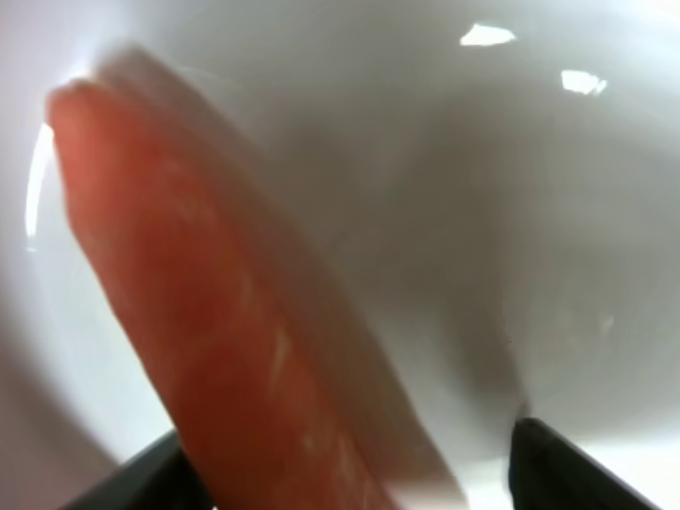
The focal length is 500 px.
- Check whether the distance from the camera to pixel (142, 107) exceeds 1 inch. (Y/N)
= Y.
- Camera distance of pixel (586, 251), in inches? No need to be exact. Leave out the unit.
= 3
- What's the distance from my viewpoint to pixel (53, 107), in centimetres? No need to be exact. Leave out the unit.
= 6
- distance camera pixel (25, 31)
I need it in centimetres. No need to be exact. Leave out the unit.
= 6
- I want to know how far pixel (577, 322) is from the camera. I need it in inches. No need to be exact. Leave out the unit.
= 3
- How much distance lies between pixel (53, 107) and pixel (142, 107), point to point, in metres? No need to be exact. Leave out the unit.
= 0.01
